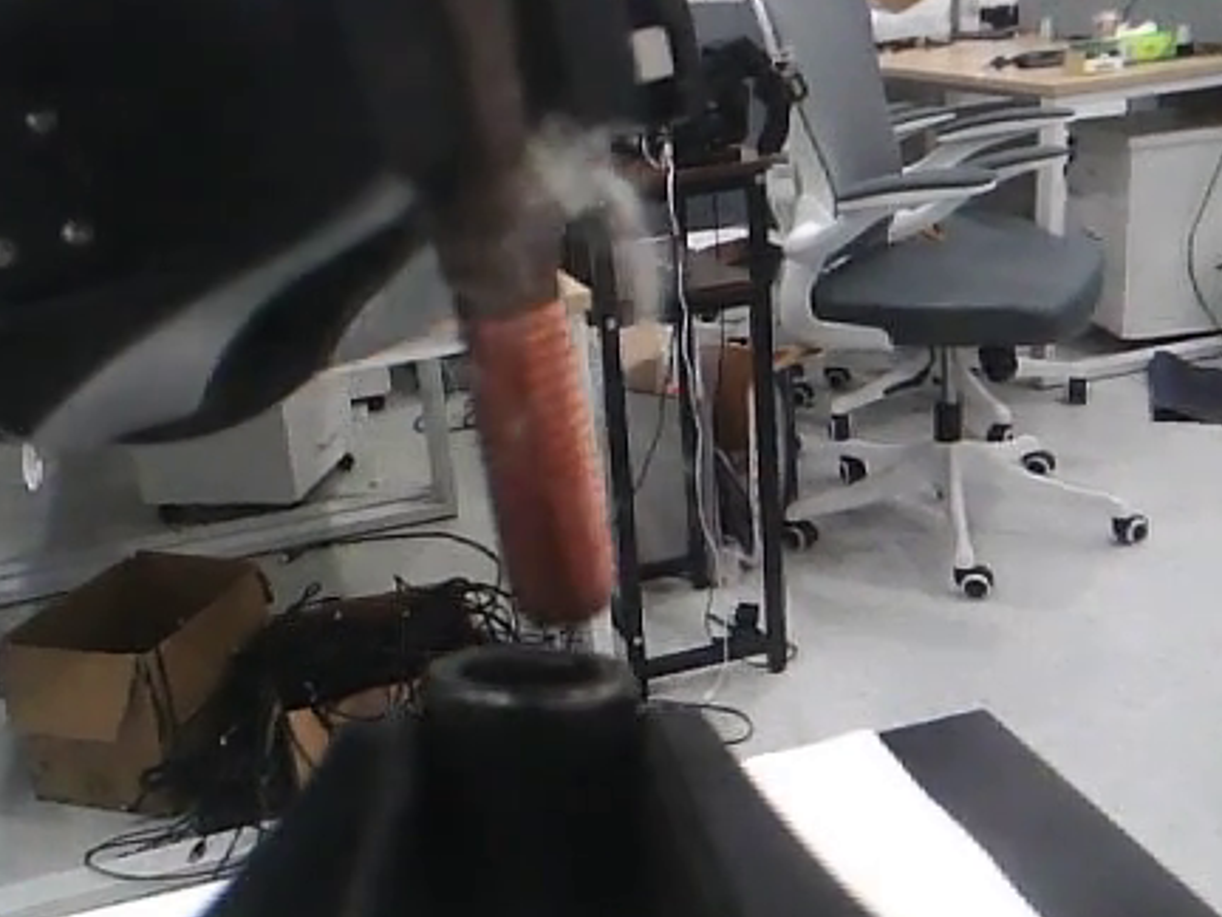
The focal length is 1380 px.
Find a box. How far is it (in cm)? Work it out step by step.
Pixel: (120, 663)
Edge pixels: (34, 789), (178, 555)
Size in pixels = √((178 - 34)² + (789 - 555)²) = 275 px
Physical size ≈ 42.9 cm
Depth = focal length × physical size / size in pixels = 1380 × 42.9 / 275 = 215.3 cm
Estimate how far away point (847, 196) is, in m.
2.489
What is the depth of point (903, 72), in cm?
372.5
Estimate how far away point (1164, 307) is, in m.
3.530
